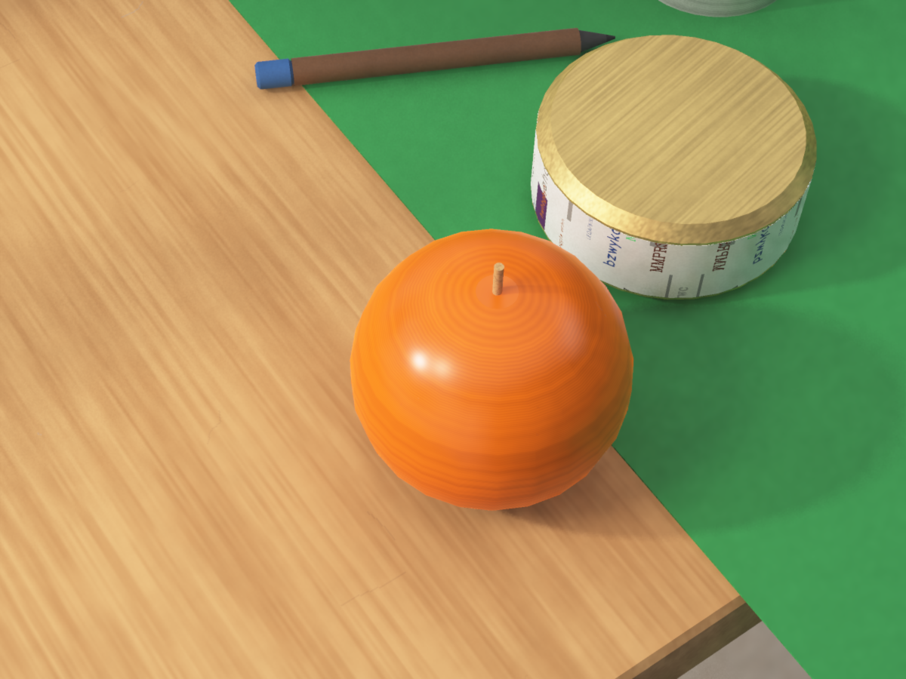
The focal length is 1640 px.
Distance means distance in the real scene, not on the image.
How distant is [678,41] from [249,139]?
14.1 cm

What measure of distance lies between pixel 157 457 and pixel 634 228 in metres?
0.151

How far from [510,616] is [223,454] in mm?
95

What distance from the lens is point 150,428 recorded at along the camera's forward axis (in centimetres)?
47.1

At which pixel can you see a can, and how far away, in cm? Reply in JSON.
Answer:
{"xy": [672, 165], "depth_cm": 48.6}

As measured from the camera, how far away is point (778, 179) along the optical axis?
0.484 meters

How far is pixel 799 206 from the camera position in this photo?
19.33 inches

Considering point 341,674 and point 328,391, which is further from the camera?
point 328,391

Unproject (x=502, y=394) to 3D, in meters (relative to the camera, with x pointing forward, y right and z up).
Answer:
(0.405, 0.012, -0.014)

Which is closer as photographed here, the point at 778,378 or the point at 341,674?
the point at 341,674

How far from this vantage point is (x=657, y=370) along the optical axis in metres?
0.486

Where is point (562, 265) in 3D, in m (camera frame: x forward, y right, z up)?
(0.426, 0.028, 0.019)

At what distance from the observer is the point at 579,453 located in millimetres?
420

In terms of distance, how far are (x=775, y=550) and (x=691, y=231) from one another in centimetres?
9.4

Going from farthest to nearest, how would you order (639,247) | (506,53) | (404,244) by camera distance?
(506,53), (404,244), (639,247)

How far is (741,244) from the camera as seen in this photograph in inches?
18.89

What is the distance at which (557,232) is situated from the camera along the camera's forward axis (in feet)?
1.641

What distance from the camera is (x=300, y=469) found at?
1.523ft
